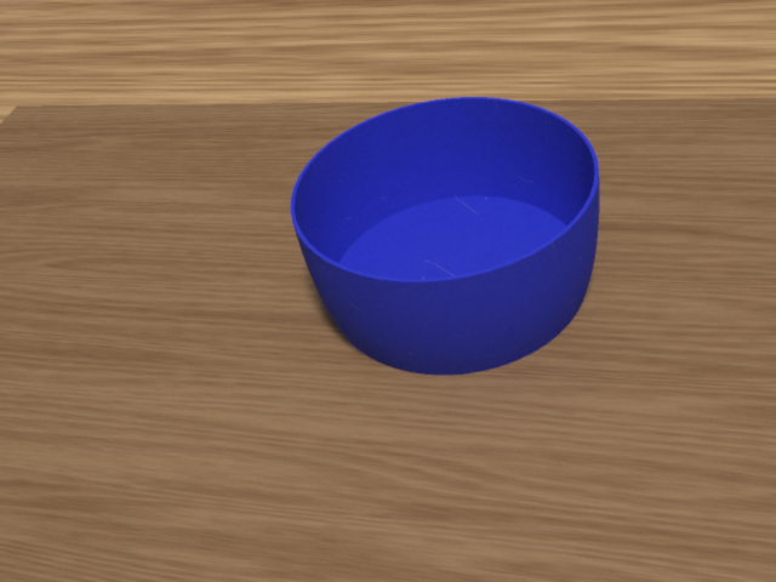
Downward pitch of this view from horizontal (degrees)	41°
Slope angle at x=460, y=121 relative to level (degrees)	89°
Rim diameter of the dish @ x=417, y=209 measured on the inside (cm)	9.2 centimeters
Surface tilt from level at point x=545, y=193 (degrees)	80°
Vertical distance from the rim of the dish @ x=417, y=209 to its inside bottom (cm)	3.8 centimeters
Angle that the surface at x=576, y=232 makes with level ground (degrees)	89°
